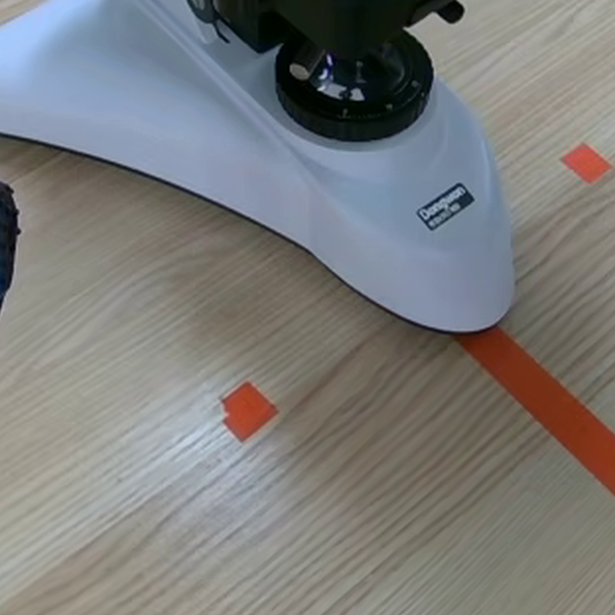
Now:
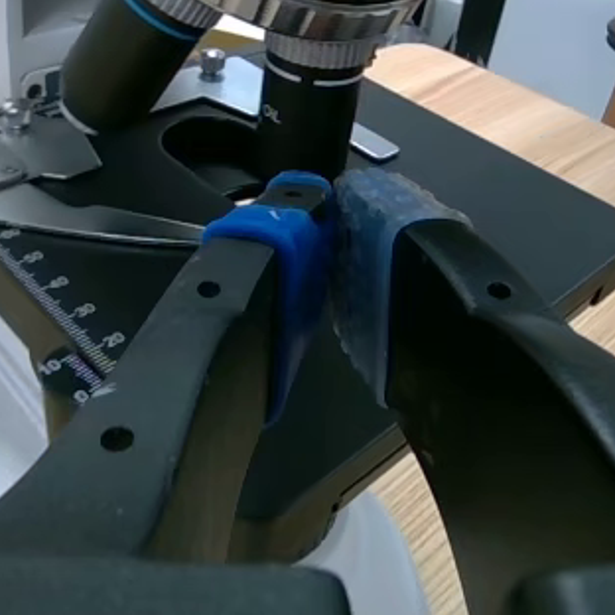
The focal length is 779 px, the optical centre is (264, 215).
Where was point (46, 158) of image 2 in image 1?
out of view
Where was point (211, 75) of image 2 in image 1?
out of view
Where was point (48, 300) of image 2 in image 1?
out of view
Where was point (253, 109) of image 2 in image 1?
out of view
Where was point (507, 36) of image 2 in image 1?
out of view
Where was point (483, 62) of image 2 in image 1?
out of view
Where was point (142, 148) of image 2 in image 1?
out of view
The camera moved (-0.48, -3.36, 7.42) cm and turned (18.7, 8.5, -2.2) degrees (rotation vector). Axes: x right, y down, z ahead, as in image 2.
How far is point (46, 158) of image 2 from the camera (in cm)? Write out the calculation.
Match in image 1: out of view, so can't triangulate
Estimated depth ~ 19.2 cm
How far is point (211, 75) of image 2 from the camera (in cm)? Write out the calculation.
Match in image 1: out of view, so can't triangulate
Estimated depth ~ 24.3 cm
